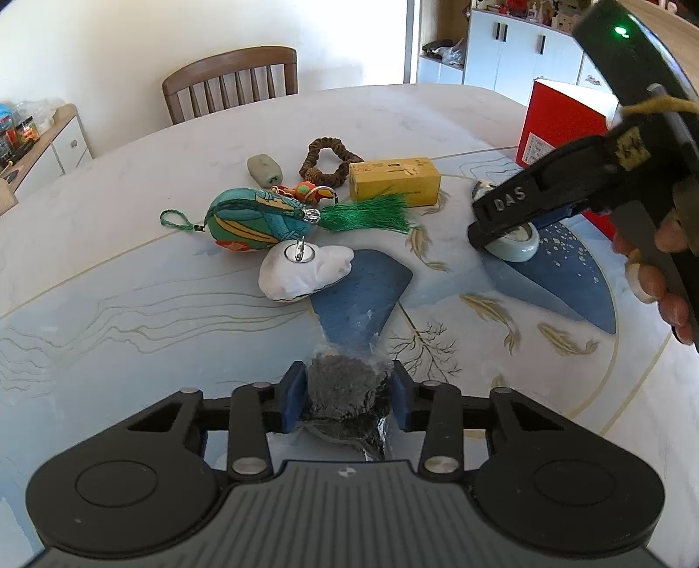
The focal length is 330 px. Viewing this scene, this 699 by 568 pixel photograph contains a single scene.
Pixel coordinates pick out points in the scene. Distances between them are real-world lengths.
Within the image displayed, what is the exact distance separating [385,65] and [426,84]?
79.6 cm

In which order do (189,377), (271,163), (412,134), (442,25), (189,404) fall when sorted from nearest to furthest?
(189,404)
(189,377)
(271,163)
(412,134)
(442,25)

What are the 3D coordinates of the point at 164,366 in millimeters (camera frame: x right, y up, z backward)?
(-109, -45, -172)

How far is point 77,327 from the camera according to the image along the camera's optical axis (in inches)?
7.40

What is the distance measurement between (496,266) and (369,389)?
150 mm

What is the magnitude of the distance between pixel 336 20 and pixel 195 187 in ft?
3.528

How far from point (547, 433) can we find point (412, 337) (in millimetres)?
124

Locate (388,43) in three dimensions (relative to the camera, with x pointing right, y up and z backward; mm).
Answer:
(170, 1006, -1039)

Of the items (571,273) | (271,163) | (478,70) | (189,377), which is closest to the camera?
(189,377)

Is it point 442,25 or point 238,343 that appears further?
point 442,25

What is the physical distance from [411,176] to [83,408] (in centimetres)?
28.8

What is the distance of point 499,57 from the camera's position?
1.719 metres

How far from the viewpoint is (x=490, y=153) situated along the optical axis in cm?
34.2

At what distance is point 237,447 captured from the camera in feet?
0.219

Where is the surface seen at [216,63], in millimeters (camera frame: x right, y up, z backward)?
(-406, 716, -784)

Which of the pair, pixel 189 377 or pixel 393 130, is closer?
pixel 189 377

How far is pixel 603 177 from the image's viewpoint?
0.329 ft

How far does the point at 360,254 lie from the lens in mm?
229

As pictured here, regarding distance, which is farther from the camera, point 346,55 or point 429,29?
point 429,29

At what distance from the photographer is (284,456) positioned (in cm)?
14.0

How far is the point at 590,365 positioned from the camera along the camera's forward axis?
0.543ft

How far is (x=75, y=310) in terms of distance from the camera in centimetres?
19.7

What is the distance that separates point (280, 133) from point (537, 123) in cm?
30.2
